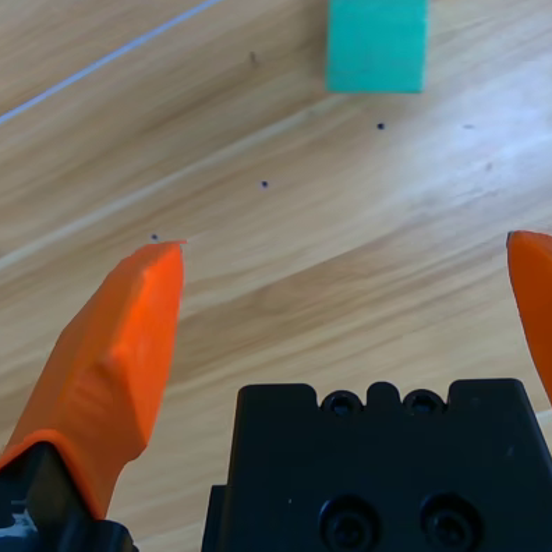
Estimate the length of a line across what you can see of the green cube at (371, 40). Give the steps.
Physical size: about 3.9 cm
Endpoints: (327, 39), (425, 42)
Apparent size = sqrt((425 - 327)^2 + (42 - 39)^2) = 98 px
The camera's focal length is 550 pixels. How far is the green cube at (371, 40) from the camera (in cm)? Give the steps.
Distance = focal length * physical size / apparent size = 550 * 3.9 / 98 = 21.9 cm
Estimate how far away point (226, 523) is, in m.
0.062
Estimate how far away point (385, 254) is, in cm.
29.6
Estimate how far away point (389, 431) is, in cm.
7.3
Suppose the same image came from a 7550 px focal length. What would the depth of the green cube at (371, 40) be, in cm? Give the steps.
Distance = focal length * physical size / apparent size = 7550 * 3.9 / 98 = 300.5 cm
